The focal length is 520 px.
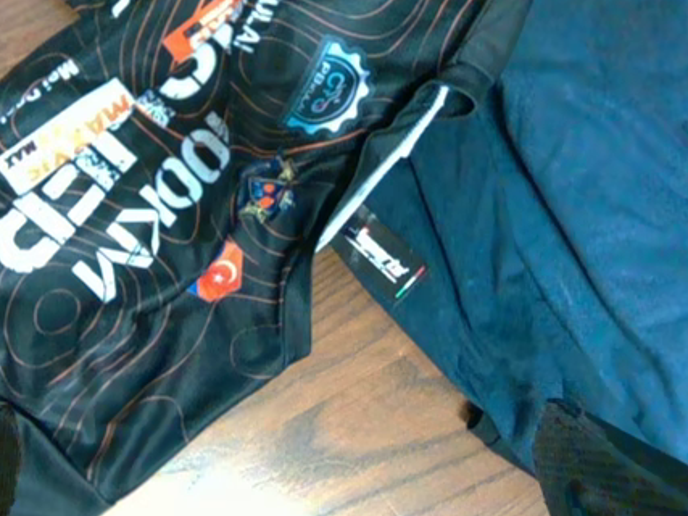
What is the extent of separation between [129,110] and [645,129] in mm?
277

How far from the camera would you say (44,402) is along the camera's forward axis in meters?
0.265

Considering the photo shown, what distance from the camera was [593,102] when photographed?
0.892ft

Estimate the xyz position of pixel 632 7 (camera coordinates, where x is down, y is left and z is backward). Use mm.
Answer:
(-135, -153, -301)

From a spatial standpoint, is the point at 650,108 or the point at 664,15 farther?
the point at 664,15

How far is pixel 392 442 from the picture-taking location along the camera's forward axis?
0.986ft

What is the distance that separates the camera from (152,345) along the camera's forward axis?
0.282 metres

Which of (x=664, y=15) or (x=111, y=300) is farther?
(x=664, y=15)

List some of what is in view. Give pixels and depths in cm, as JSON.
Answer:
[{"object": "navy garment", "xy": [664, 178], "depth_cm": 28.0}]

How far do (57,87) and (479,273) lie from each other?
26.7cm

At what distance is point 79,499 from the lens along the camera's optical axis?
26.0 cm

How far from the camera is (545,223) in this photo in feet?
0.968

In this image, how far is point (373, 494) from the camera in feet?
0.962

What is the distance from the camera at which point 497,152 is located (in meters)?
0.297

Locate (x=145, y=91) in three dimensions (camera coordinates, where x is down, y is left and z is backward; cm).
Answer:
(-10.0, 11.9, -30.0)

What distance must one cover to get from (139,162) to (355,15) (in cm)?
14.8

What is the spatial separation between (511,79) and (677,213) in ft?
0.344
